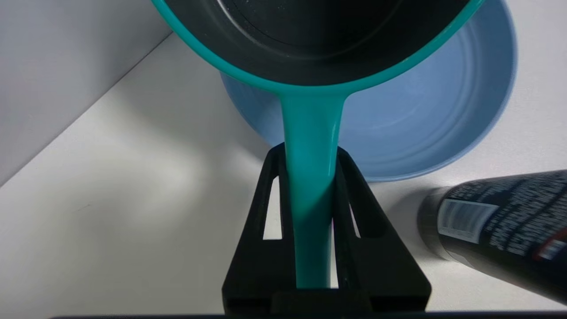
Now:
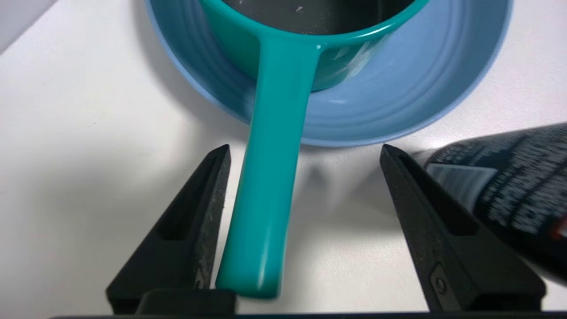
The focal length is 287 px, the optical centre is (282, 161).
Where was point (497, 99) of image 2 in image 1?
[508, 145]
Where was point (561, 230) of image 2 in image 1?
[541, 253]
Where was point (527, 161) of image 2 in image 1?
[522, 201]
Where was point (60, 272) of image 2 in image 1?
[128, 273]
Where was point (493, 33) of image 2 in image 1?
[501, 91]
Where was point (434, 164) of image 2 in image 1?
[449, 199]
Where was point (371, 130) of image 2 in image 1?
[395, 168]
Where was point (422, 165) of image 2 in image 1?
[439, 199]
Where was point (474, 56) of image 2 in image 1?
[485, 109]
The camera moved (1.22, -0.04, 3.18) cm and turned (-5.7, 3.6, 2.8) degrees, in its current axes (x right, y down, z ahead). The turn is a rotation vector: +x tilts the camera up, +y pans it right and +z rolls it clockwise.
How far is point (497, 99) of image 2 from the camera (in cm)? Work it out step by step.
In image 1: (508, 145)
Lens distortion: small
Corrected for the turn = (508, 145) rotated by (5.7, -3.6, -2.8) degrees = (481, 107)
Disparity in x = 481 - 497 = -16 px
Pixels from centre = 481 - 282 = 199 px
Depth = (focal length * move right - pixels from centre * move ahead) / disparity = (287 * 1.22 - 199 * 3.18) / (-16) = (350.14 - 632.82) / (-16) = -282.68 / (-16) = 17.7 cm
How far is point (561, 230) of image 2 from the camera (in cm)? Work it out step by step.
In image 1: (541, 253)
Lens distortion: small
Corrected for the turn = (541, 253) rotated by (5.7, -3.6, -2.8) degrees = (508, 207)
Disparity in x = 508 - 561 = -53 px
Pixels from centre = 508 - 282 = 226 px
Depth = (focal length * move right - pixels from centre * move ahead) / disparity = (287 * 1.22 - 226 * 3.18) / (-53) = (350.14 - 718.68) / (-53) = -368.54 / (-53) = 7.0 cm
